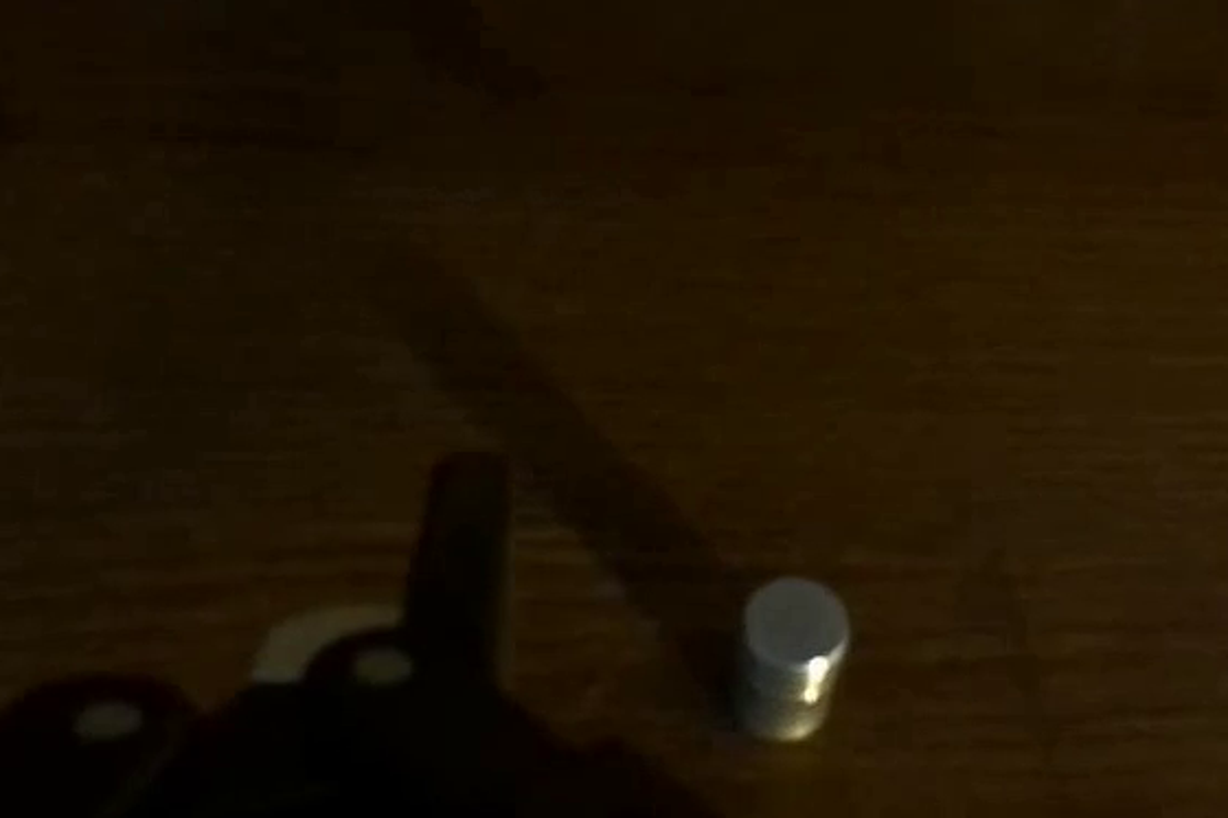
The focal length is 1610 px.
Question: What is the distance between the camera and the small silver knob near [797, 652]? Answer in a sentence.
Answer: Looking through the camera, the small silver knob near [797, 652] is about 6.9 inches away.

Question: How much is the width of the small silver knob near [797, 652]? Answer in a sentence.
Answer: The breadth of the small silver knob near [797, 652] is about 0.5 inches.

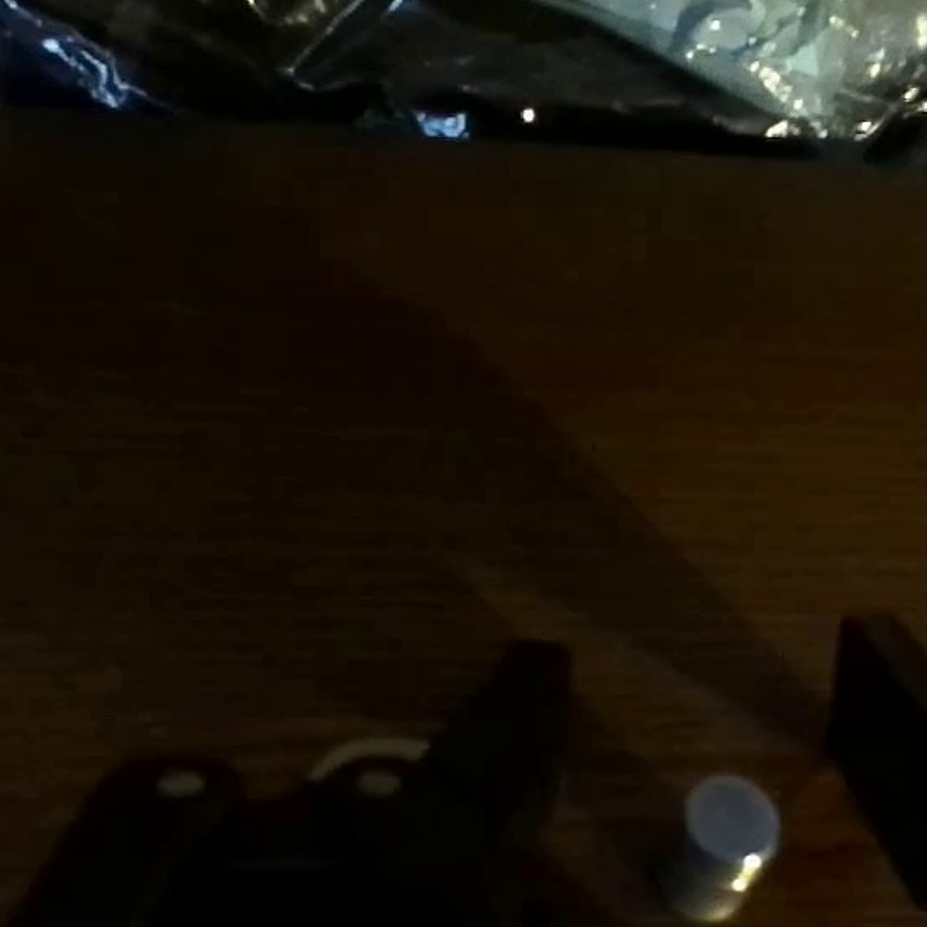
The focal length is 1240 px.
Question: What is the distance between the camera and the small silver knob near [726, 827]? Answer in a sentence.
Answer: Looking through the camera, the small silver knob near [726, 827] is about 5.7 inches away.

